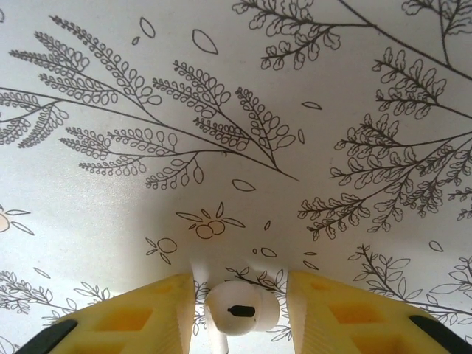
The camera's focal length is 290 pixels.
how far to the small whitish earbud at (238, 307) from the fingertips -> 0.009 m
